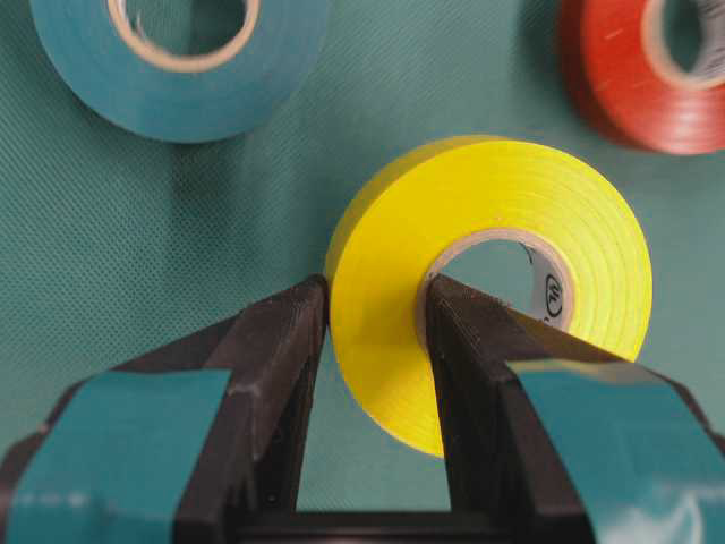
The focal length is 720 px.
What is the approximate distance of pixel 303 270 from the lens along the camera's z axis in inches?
8.34

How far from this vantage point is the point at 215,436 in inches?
2.99

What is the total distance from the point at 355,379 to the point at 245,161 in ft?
0.263

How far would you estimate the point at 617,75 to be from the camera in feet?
0.671

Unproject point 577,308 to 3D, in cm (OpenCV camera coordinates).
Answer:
(4.7, 0.8, 15.0)

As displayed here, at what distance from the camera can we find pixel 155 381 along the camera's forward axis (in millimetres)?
84

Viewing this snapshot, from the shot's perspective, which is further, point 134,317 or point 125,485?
point 134,317

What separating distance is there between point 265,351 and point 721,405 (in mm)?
208

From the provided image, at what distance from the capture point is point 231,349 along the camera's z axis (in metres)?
0.106

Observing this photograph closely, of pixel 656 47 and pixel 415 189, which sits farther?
pixel 656 47

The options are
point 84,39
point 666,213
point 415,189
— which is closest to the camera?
point 415,189

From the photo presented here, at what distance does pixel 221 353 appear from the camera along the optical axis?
0.104m

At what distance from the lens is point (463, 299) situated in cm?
12.9

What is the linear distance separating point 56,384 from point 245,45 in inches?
4.19

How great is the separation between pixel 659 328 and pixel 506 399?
0.588 feet

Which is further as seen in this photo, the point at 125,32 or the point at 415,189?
the point at 125,32

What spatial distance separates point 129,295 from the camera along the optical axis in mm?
202

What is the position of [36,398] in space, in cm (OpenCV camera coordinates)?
(-8.7, 3.6, 20.0)

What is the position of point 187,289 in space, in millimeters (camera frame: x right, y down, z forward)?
(-46, 6, 205)

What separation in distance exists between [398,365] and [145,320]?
86 mm

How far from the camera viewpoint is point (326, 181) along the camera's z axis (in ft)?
0.686

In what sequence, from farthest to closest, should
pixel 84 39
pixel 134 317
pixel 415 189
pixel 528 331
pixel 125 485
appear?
pixel 134 317 → pixel 84 39 → pixel 415 189 → pixel 528 331 → pixel 125 485

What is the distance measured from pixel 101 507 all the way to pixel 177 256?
0.142m
